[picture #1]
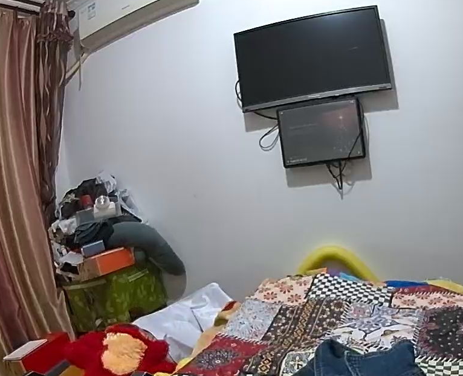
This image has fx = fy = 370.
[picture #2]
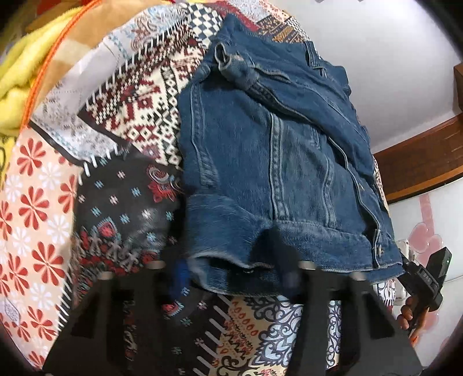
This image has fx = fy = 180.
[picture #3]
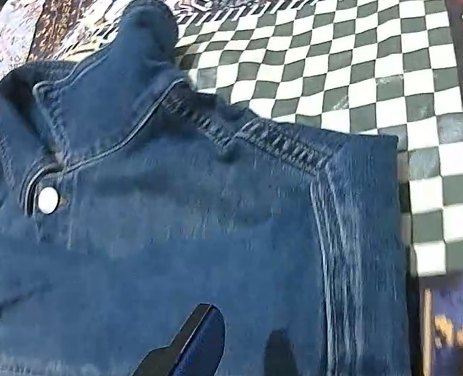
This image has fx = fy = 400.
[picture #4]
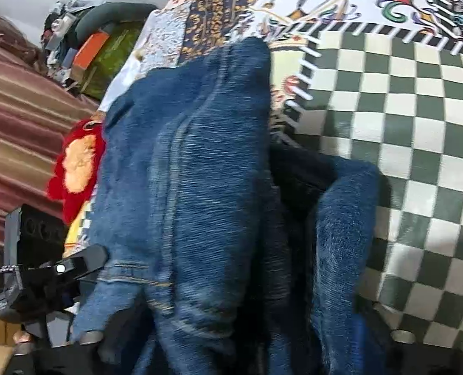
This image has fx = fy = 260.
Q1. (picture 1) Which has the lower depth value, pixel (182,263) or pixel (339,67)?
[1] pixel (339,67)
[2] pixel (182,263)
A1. 1

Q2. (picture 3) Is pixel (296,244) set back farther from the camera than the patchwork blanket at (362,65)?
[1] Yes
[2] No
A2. 2

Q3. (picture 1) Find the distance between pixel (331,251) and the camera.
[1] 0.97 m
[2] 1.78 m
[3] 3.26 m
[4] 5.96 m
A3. 2

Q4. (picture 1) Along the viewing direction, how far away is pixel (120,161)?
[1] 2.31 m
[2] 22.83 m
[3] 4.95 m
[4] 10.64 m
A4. 1

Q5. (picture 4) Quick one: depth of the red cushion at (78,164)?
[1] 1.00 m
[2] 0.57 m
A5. 2

